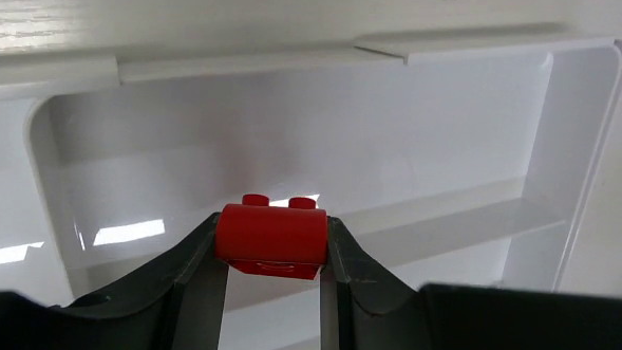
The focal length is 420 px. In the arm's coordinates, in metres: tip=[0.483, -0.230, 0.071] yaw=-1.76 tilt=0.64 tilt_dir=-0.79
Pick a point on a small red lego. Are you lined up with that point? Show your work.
Small red lego: pixel (270, 234)
Spot straight below the gripper: (267, 224)
Error right in the picture: about -0.010 m
Error up in the picture: about 0.012 m (measured in the arm's xy plane; from this camera angle, the point appears below the landing spot)
Picture right, in the arm's axes = (cos(yaw), sin(yaw)) = (cos(-1.76), sin(-1.76)) = (-0.188, -0.982)
Picture up, in the arm's axes = (-sin(yaw), cos(yaw)) = (0.982, -0.188)
Move = error right * picture right + error up * picture up = -0.010 * (-0.188, -0.982) + 0.012 * (0.982, -0.188) = (0.014, 0.008) m
Target = tip + move = (0.483, -0.230) + (0.014, 0.008) = (0.497, -0.222) m
Distance to move = sqrt(0.014^2 + 0.008^2) = 0.016 m
Lined up (within 0.02 m)? 0.016 < 0.02, so yes
